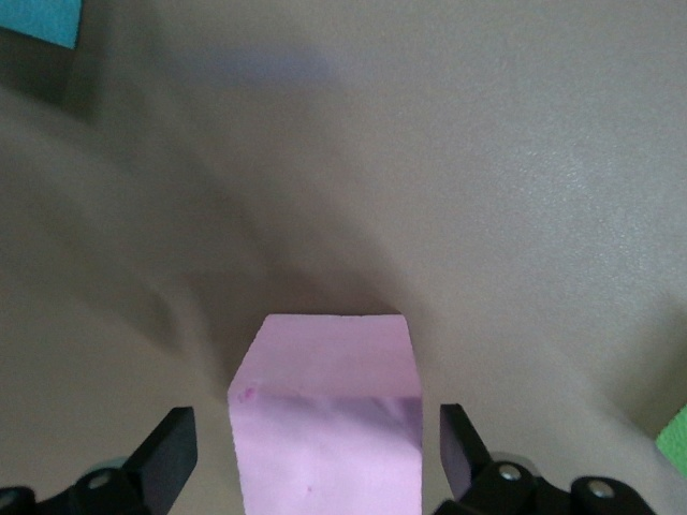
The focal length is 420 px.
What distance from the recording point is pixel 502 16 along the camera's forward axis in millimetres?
150

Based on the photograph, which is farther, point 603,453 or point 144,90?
point 603,453

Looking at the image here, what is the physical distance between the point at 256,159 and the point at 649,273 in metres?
0.169

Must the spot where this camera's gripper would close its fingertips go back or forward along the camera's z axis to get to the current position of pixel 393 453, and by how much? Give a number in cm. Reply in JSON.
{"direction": "back", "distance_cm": 3.0}

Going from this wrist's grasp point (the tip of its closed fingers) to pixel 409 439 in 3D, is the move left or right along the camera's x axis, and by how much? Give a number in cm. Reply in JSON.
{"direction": "right", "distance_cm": 3.1}

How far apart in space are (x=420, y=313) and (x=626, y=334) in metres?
0.089

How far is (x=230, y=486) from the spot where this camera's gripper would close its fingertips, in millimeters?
102

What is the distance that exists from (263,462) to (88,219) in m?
0.134

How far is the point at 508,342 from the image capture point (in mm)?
184

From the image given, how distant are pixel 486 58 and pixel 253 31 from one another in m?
0.089

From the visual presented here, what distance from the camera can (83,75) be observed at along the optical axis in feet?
0.560

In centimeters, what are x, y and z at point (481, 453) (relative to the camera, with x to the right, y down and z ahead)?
(3.8, 5.4, 11.6)

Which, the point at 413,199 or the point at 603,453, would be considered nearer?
the point at 413,199

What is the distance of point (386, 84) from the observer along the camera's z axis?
0.160 meters

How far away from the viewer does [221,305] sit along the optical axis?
0.631 feet

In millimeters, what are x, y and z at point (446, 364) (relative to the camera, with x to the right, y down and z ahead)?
(46, 48, 190)

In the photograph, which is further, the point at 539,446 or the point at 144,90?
the point at 539,446

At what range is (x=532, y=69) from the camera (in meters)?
0.153

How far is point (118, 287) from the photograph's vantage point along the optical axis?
0.643ft

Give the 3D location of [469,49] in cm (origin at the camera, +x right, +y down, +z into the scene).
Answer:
(4.6, -7.8, 15.4)

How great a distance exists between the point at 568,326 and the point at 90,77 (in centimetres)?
22.8

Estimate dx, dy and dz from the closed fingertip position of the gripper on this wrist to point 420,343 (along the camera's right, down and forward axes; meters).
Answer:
(0.045, -0.021, 0.025)

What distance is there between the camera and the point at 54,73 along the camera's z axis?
0.172 metres

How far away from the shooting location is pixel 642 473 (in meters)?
0.195

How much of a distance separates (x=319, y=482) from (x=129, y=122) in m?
0.160
